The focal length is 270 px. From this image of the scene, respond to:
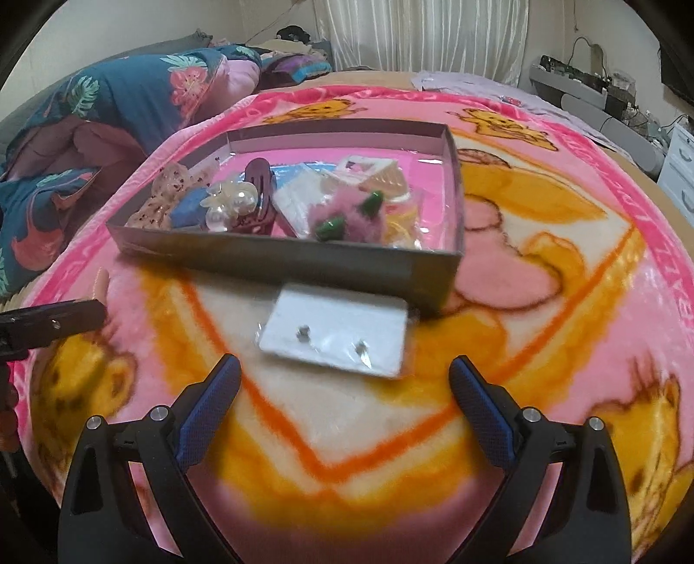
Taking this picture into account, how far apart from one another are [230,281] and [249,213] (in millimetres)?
56

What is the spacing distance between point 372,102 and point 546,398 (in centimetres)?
58.4

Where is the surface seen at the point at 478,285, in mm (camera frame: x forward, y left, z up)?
(142, -78, 0)

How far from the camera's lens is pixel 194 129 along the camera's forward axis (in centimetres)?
43.6

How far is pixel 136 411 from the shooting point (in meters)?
0.10

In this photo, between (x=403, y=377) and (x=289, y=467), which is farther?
(x=403, y=377)

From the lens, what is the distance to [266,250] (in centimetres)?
12.8

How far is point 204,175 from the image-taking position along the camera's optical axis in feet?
0.70

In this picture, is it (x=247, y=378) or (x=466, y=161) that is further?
(x=466, y=161)

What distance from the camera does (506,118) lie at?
0.40 m

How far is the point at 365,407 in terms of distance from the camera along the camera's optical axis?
10.1 cm

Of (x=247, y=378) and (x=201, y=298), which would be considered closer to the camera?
(x=247, y=378)

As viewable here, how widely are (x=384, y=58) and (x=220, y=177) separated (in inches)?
100.97

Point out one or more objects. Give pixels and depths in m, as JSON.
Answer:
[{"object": "white earring card", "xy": [336, 332], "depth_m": 0.116}]

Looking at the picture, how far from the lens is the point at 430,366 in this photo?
11.1 cm

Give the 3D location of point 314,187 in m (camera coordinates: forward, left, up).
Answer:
(0.172, 0.020, 0.066)

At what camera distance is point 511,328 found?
4.73 inches

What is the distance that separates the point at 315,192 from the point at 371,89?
550mm
